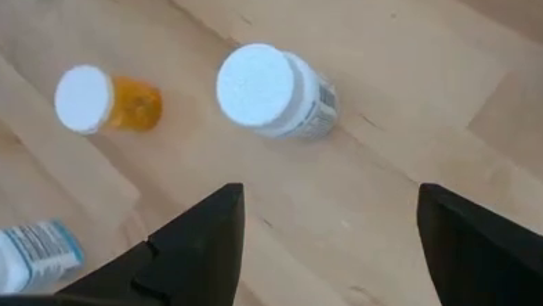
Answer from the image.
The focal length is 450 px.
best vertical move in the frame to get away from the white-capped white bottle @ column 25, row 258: up
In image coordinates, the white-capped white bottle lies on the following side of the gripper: left.
